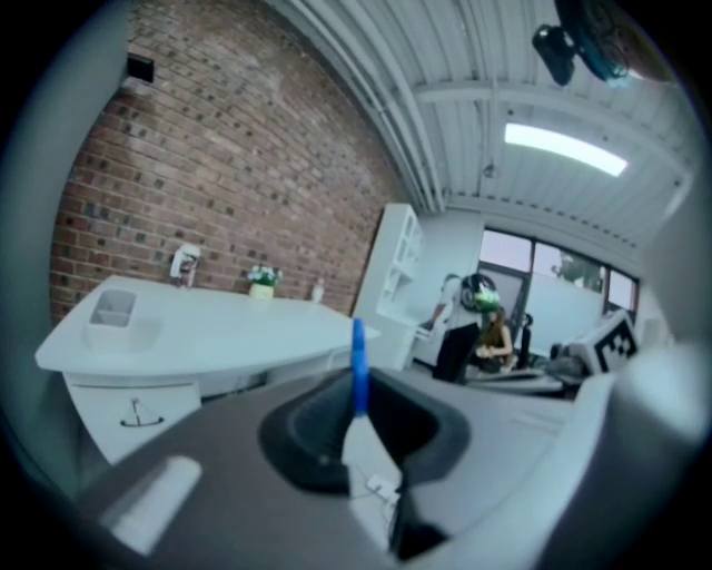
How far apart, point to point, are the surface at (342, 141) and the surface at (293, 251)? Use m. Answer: about 0.926 meters
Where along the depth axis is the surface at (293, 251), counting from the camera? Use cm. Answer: about 102.7 centimeters
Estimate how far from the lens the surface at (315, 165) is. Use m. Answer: about 0.954 meters
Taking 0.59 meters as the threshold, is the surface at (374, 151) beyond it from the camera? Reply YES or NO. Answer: YES
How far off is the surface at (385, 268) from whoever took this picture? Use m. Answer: about 1.601 meters
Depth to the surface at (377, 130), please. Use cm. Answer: about 132.5 centimeters
